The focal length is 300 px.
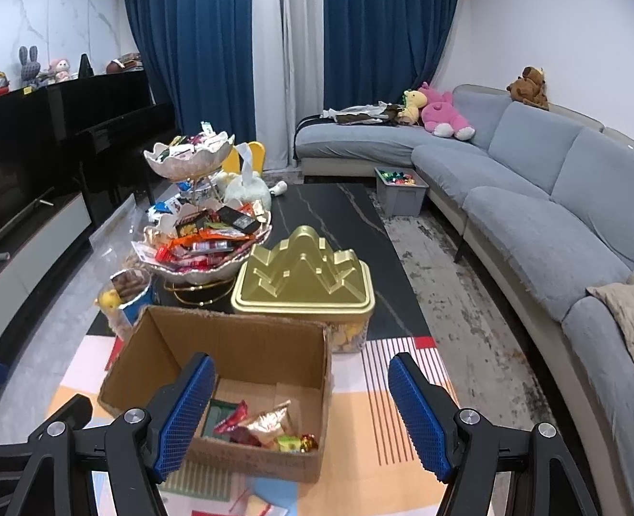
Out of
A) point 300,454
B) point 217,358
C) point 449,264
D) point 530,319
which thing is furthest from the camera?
point 449,264

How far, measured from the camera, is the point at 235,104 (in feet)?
7.201

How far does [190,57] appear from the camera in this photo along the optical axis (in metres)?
1.917

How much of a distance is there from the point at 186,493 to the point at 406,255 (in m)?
1.321

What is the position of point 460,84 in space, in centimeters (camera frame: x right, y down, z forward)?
(138.5, -167.2, 224.5)

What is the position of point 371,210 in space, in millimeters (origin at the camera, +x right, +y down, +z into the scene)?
(169, -146, 893)

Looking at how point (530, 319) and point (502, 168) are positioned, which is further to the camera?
point (502, 168)

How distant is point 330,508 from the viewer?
0.849 ft

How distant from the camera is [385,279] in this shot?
621 millimetres

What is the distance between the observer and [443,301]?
3.682 feet

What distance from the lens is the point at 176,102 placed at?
2.131 metres

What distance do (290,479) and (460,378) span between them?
757mm

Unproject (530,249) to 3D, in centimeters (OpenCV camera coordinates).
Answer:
(67.3, -3.6, 75.4)

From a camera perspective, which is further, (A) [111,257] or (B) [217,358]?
(A) [111,257]

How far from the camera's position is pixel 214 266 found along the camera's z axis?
0.515 m

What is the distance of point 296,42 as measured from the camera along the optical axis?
2.008m

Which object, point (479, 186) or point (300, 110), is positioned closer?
point (479, 186)

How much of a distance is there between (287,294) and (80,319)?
3.987 feet

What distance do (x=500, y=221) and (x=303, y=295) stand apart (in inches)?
34.12

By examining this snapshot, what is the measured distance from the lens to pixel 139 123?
1.662 metres

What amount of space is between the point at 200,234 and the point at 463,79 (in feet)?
9.437

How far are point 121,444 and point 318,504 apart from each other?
1.065 feet

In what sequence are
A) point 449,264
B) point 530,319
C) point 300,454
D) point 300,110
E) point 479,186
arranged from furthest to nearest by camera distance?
1. point 300,110
2. point 449,264
3. point 479,186
4. point 530,319
5. point 300,454
